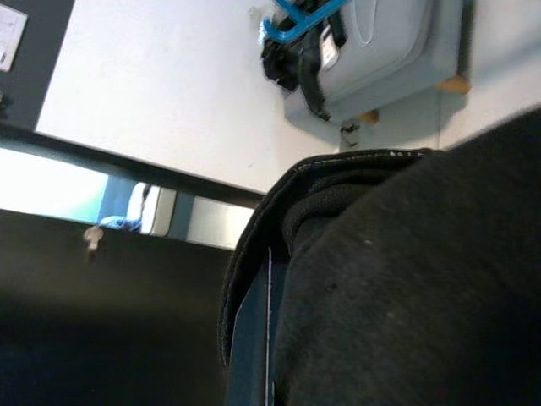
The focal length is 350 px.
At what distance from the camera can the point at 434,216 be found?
7.2 centimetres

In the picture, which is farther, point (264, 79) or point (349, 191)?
point (264, 79)

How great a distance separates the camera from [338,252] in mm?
78

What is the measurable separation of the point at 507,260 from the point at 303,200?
0.05 metres

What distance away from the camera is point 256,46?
3.729ft

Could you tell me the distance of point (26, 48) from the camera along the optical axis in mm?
804

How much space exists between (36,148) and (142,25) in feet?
1.44

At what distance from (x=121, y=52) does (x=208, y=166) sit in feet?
1.25

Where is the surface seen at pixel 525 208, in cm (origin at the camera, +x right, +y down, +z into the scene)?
(4.8, 0.1, 6.4)

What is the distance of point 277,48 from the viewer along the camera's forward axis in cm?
100.5

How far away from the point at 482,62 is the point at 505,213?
1.07m

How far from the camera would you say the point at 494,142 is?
2.83 inches

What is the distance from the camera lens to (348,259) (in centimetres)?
7.6

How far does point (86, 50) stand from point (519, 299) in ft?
3.46

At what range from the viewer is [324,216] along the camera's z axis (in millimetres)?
85

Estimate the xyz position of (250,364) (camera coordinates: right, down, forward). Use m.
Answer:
(-0.005, 0.035, 0.074)

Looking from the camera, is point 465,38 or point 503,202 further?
point 465,38

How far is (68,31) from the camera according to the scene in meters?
0.86

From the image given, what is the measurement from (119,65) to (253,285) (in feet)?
3.28

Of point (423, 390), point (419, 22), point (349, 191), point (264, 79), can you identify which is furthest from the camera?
point (264, 79)

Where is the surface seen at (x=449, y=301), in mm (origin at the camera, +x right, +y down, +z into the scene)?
(32, 18, 63)

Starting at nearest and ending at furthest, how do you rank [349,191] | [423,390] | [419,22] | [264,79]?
[423,390], [349,191], [419,22], [264,79]

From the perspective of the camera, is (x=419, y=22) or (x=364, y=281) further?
(x=419, y=22)
